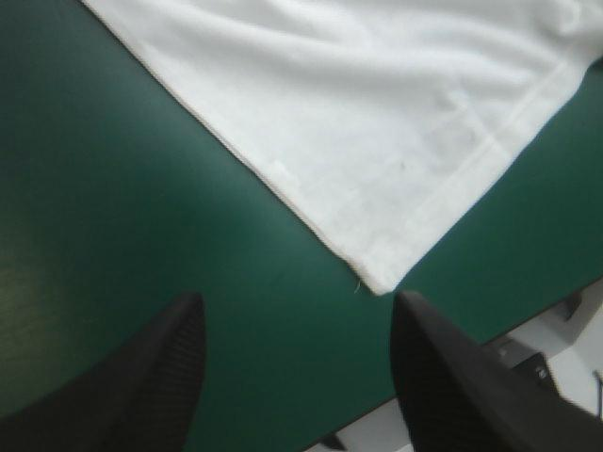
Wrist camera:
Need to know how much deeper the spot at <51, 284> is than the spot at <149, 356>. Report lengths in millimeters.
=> roughly 152 mm
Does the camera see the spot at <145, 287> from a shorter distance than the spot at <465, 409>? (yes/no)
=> no
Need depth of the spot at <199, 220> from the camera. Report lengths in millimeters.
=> roughly 251 mm
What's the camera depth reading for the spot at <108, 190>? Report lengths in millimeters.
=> roughly 240 mm
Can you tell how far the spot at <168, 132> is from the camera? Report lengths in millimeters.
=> roughly 245 mm
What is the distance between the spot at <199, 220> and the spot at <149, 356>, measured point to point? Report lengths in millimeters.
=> roughly 169 mm
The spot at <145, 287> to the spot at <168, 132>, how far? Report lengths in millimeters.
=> roughly 83 mm
